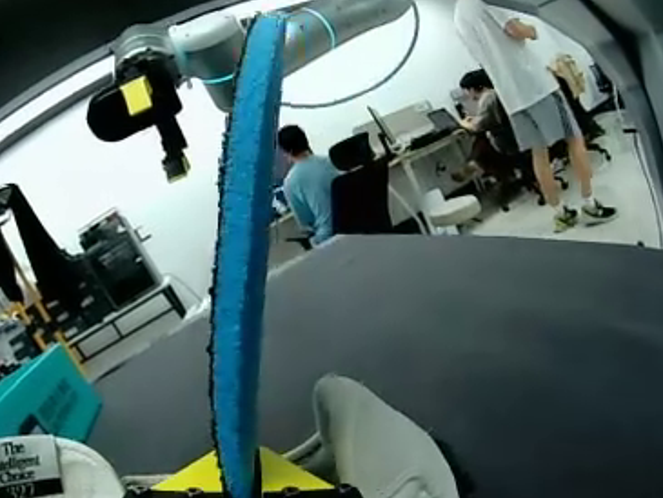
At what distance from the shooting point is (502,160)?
320.1cm

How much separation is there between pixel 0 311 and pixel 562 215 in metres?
4.524

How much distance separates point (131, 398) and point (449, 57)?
4.666m

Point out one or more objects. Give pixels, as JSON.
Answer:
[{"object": "blue insole", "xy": [247, 222]}]

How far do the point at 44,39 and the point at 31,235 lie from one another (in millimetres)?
1826

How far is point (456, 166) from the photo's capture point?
3.474 metres

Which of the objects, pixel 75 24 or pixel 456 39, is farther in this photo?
pixel 456 39

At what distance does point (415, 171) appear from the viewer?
3.283m

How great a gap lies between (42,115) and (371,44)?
10.451 feet

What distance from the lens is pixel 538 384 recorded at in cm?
22.8

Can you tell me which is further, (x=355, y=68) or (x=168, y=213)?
(x=355, y=68)

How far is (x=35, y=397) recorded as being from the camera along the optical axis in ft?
1.207

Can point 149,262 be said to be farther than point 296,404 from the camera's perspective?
Yes

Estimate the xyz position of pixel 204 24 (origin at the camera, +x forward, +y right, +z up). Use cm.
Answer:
(49.2, -16.9, 35.0)

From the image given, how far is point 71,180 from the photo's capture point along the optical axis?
2574 millimetres

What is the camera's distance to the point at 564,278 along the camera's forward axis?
0.334 meters

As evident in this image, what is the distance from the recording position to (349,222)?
2061mm

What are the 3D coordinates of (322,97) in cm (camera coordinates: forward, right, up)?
(338.5, -2.9, 140.7)
